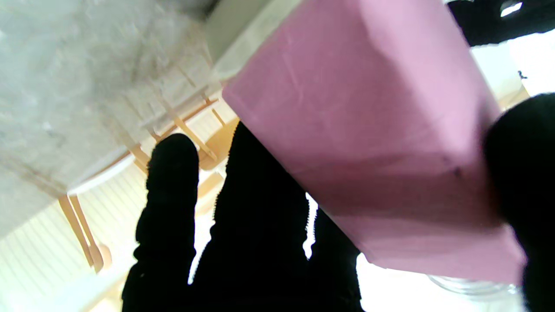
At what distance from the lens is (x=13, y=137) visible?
0.570 feet

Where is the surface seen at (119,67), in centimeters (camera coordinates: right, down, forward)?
(-12.3, -7.3, 19.1)

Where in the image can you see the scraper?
(373, 130)

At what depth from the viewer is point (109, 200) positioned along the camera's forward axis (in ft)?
1.394

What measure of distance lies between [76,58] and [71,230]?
378mm

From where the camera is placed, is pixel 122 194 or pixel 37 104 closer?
pixel 37 104

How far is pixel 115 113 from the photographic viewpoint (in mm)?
261

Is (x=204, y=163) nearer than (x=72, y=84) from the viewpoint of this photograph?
No

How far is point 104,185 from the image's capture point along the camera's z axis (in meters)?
0.430

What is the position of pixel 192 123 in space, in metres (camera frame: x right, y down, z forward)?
(-0.159, -0.069, 0.476)

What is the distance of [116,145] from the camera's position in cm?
36.8

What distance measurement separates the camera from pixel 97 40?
14.8cm

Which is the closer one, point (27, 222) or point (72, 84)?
point (72, 84)

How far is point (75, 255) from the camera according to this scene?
1.278ft

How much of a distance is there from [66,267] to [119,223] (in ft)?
0.321

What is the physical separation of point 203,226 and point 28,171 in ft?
0.832

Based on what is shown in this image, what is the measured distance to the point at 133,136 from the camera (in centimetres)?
38.7

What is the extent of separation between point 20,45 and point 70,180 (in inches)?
12.68
